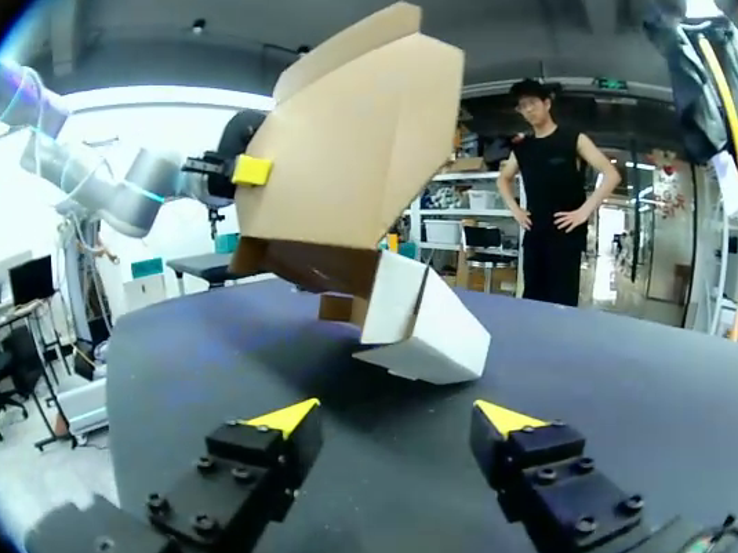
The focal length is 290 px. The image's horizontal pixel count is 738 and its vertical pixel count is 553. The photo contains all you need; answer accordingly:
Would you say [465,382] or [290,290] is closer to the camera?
[465,382]

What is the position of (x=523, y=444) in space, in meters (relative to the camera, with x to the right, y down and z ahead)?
(0.045, 0.050, 0.066)

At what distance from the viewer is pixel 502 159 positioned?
2283 mm

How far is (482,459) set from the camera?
89 millimetres

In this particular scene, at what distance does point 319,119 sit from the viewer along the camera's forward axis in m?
0.182

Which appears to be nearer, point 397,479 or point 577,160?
point 397,479

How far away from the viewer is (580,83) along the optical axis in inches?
72.68

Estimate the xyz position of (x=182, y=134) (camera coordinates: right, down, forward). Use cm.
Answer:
(-210.1, -159.8, 244.7)

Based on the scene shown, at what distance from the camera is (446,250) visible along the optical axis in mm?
3112

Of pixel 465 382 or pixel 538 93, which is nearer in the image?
pixel 465 382

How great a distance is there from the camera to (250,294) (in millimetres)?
658

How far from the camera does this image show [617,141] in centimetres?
236.9

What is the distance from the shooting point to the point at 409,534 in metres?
0.104

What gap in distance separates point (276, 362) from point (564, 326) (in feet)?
1.414

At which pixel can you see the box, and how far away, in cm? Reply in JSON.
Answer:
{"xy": [346, 159], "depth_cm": 15.3}

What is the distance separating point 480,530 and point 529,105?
5.071 feet

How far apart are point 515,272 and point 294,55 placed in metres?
3.672

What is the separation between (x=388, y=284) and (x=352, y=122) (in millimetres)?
98
